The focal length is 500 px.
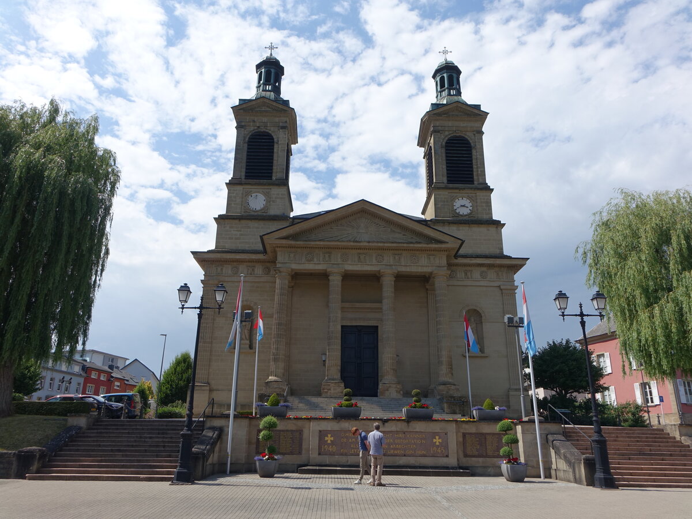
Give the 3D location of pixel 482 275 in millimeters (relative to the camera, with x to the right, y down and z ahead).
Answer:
(8032, 934, 29531)

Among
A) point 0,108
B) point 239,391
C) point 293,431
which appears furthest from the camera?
point 239,391

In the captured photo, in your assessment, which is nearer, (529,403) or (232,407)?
(232,407)

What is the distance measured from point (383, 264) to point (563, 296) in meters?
11.8

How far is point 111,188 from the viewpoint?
2309 cm

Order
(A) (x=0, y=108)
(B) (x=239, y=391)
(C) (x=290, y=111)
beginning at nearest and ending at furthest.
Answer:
(A) (x=0, y=108) < (B) (x=239, y=391) < (C) (x=290, y=111)

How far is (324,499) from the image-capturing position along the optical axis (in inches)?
453

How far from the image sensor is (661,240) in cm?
2152

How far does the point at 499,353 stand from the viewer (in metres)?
28.1

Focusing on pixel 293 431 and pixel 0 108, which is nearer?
pixel 293 431

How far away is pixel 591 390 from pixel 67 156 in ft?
72.4

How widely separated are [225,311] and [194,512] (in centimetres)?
1962

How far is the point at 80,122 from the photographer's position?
76.7 feet

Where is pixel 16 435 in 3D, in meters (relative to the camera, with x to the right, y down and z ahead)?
(-11.34, 6.06, 17.25)

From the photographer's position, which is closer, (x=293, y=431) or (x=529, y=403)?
(x=293, y=431)

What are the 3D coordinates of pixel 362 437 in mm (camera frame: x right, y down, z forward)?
(463, 5017, 14141)

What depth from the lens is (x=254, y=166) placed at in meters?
33.3

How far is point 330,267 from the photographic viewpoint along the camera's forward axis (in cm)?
2712

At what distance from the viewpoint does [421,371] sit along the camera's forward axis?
27.8 metres

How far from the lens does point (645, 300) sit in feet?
67.9

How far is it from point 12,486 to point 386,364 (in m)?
16.3

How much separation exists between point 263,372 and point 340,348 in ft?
15.0

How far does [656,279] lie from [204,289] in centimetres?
2255
